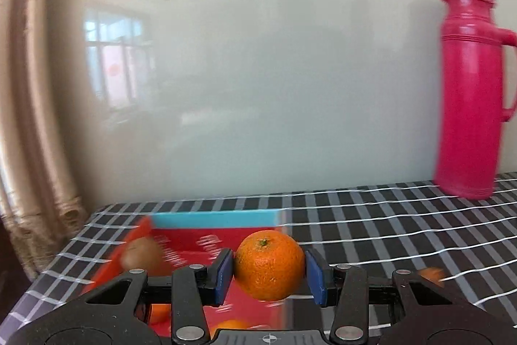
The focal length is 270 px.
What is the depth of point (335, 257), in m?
0.308
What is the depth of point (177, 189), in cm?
52.8
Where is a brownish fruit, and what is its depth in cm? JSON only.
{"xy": [141, 253], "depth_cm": 24.0}
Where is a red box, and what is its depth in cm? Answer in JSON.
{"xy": [194, 244], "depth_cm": 32.5}
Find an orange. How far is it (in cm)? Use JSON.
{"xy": [269, 265], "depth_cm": 12.7}
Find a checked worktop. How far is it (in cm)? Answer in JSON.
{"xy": [397, 229], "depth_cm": 34.0}
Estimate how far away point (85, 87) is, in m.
0.447
